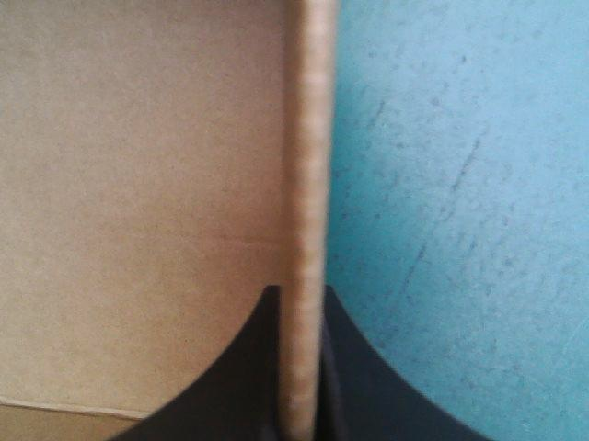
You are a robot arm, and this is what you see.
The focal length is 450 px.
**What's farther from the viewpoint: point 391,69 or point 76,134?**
Point 391,69.

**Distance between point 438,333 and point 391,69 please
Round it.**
13 centimeters.

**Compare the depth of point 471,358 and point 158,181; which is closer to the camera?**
Point 158,181.

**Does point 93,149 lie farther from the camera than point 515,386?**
No.

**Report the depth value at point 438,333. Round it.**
21 centimeters.

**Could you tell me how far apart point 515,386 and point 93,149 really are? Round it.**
21 centimeters.

